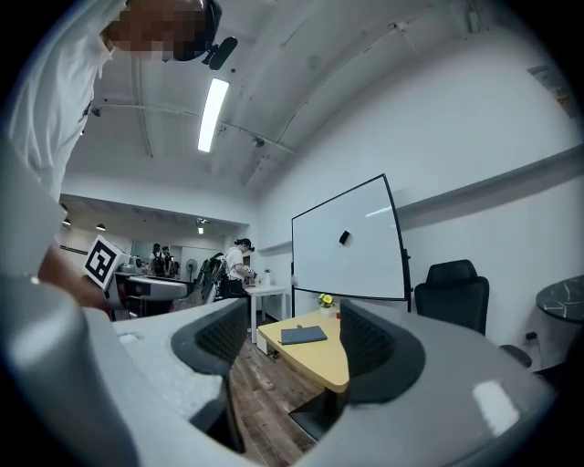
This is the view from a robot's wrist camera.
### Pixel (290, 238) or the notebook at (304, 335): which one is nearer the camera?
The notebook at (304, 335)

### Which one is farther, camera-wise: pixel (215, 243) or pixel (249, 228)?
Pixel (215, 243)

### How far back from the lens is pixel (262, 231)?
10.6 feet

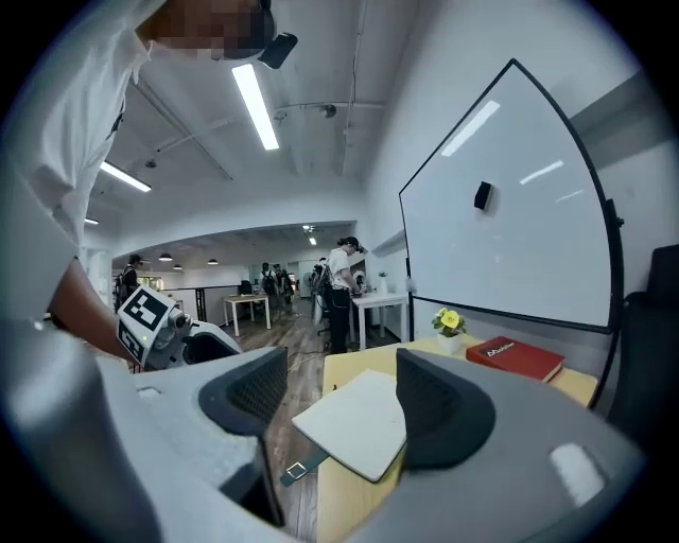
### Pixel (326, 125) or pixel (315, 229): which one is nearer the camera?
Pixel (326, 125)

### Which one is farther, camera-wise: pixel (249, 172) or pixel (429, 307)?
Pixel (249, 172)

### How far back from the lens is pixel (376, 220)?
8.5 feet

